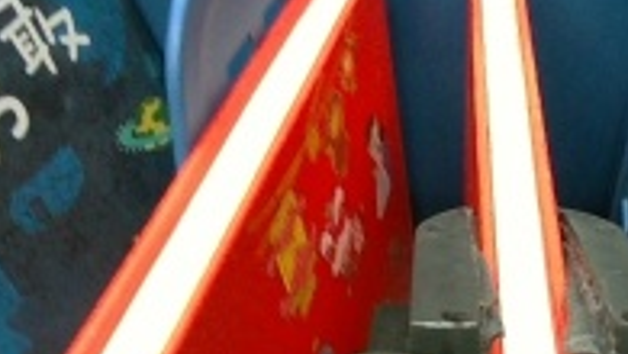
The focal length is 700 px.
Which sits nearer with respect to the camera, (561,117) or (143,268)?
(143,268)

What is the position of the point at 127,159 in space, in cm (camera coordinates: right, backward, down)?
(-5.0, -20.8, -0.4)

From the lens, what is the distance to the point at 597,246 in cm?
8.6

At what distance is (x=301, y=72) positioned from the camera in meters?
0.133

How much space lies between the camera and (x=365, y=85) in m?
0.162

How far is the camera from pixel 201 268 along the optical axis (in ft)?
0.320

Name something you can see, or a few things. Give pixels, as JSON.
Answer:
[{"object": "thin red book", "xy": [523, 236]}]

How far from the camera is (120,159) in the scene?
0.674 feet

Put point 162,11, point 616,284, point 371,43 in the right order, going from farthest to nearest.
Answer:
point 162,11 > point 371,43 > point 616,284

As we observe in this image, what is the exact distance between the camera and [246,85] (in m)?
0.130

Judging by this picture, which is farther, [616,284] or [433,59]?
[433,59]

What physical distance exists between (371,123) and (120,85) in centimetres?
7.6

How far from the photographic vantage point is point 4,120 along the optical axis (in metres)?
0.174

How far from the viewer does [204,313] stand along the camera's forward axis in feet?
0.311

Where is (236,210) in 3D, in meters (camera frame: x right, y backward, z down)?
(-0.011, -0.105, 0.005)

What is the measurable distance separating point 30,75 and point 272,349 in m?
0.100

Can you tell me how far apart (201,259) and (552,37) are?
0.119 metres

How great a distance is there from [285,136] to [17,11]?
91 millimetres
